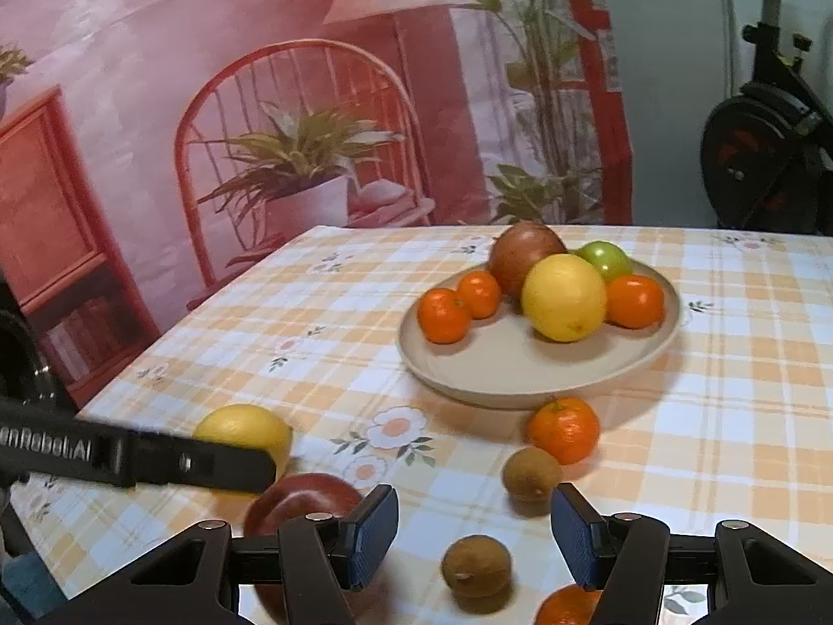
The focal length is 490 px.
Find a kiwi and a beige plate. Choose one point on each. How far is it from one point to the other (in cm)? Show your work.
Kiwi: pixel (475, 564), depth ≈ 18.4 cm
Beige plate: pixel (504, 366), depth ≈ 32.1 cm
Gap across the image ≈ 8.4 cm
Depth gap = 32.1 - 18.4 = 13.7 cm
Total distance = sqrt(gap across the image^2 + depth gap^2) = sqrt(8.4^2 + 13.7^2) = 16.1 cm
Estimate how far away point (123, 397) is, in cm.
41.6
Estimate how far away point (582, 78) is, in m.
0.86
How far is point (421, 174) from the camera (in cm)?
81.4
